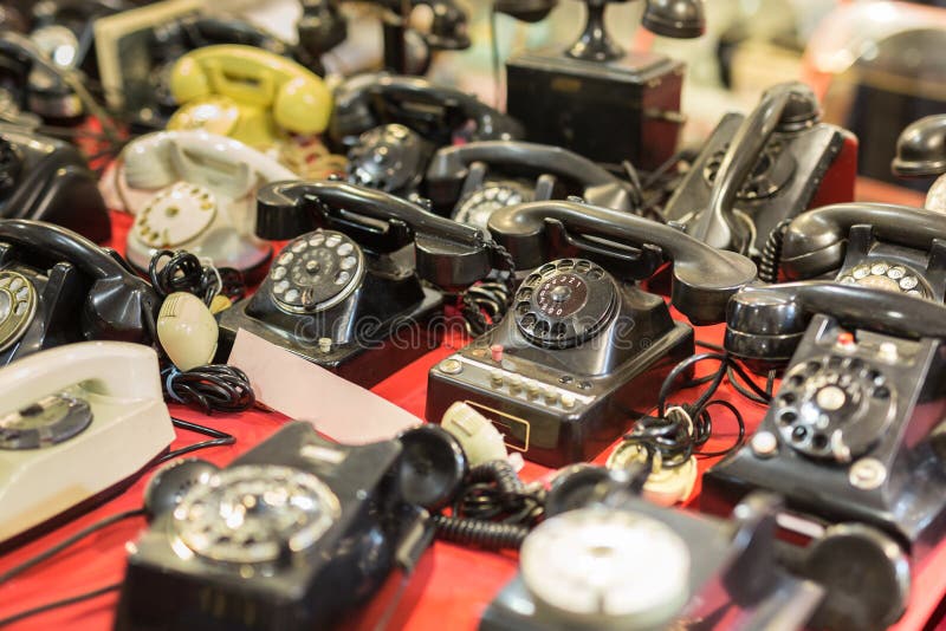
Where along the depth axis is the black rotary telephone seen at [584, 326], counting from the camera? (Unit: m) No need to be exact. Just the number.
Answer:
1.3
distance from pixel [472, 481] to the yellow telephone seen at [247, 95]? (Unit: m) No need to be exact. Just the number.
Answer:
0.8
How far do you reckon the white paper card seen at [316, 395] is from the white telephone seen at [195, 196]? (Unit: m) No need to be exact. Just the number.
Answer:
0.3
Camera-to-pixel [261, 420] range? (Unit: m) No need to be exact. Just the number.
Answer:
1.3
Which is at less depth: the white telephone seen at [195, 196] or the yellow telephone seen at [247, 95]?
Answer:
white telephone
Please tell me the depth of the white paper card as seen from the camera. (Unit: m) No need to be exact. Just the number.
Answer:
1.3
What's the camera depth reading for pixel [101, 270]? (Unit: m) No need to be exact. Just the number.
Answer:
1.3
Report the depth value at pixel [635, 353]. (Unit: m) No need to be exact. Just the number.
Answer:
1.3
